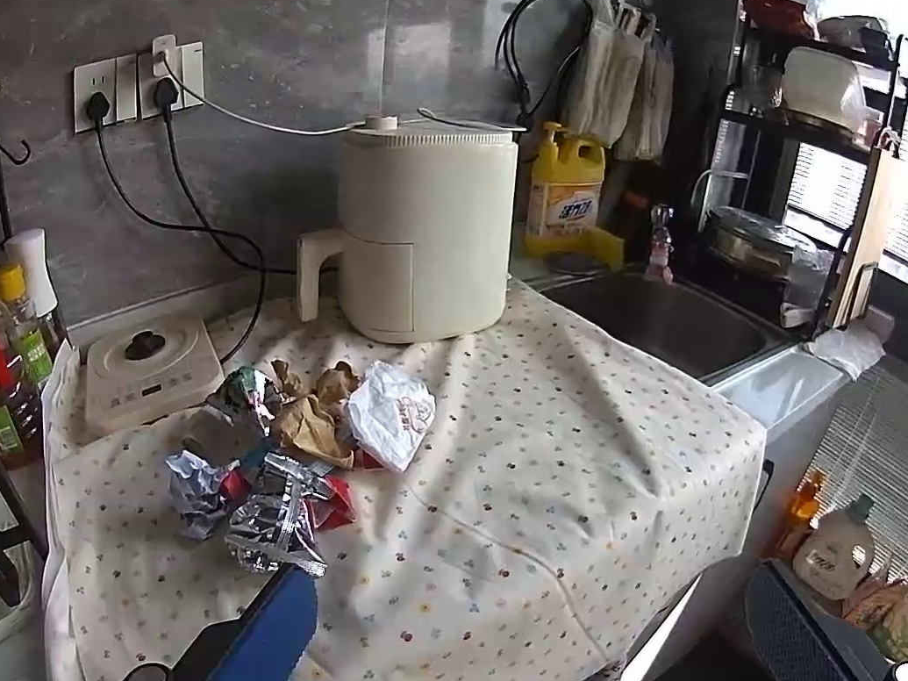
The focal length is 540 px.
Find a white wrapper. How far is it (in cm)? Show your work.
Location: (389, 410)
Edge pixels: (352, 392), (423, 436)
Span in the image = √((423 − 352)² + (436 − 392)²) = 84 px
Actual span ≈ 7.5 cm
Distance from the camera = focal length × actual span ÷ span in the image = 540 × 7.5 ÷ 84 = 48.2 cm
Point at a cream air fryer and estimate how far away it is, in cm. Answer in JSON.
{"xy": [424, 191], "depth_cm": 53.5}
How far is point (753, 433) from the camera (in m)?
0.569
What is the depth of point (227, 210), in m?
0.613
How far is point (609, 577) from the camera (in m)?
0.456
